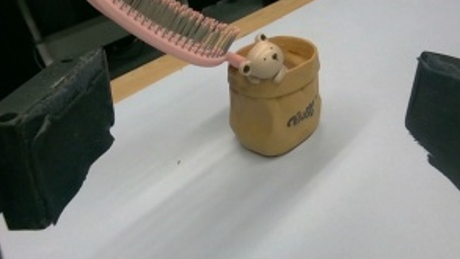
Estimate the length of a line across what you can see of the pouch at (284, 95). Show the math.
Real span: about 7.7 cm
Endpoints: (230, 98), (320, 94)
Apparent span = sqrt((320 - 230)^2 + (98 - 94)^2) = 90 px
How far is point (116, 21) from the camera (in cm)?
19.0
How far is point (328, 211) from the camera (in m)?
0.241
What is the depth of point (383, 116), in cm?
31.7
